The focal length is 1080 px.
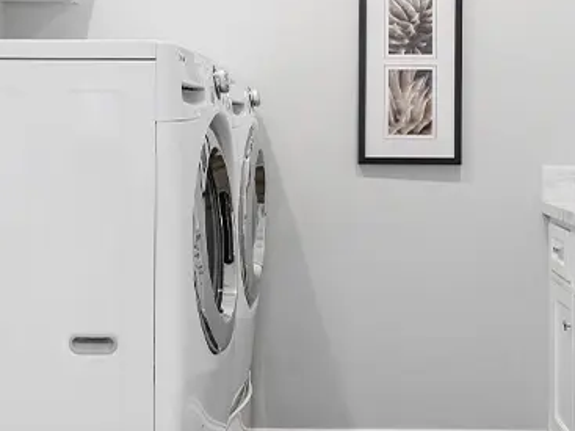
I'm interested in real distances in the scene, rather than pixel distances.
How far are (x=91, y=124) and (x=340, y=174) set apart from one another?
5.31ft

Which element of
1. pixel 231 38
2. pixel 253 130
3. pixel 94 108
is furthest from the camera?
pixel 231 38

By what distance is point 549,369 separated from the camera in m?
3.46

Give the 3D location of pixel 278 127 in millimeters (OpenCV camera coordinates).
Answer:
(-25, -284, 3550)

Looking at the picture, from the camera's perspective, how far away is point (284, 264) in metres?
3.55

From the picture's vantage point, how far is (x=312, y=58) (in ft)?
11.6

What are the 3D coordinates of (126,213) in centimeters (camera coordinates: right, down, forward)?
(-29, 0, 201)

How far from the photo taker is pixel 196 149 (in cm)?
220

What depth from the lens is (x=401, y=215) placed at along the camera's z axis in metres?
3.53

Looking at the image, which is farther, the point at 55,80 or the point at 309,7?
the point at 309,7

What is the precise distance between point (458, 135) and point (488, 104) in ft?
0.48

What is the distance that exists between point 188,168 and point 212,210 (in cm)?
40

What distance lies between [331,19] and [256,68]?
0.29m

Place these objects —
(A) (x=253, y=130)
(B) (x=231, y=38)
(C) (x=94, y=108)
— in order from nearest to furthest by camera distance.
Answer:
1. (C) (x=94, y=108)
2. (A) (x=253, y=130)
3. (B) (x=231, y=38)

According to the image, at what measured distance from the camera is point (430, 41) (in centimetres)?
349

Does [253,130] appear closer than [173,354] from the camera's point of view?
No

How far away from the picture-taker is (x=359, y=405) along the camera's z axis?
3.56 m

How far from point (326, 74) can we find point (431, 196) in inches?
20.6

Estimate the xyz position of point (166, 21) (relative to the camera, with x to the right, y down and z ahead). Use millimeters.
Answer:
(-384, -629, 3600)

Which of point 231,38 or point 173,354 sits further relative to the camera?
point 231,38

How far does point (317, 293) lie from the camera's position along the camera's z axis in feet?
11.7

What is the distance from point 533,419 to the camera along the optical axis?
350 centimetres

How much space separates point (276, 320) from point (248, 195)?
2.37ft
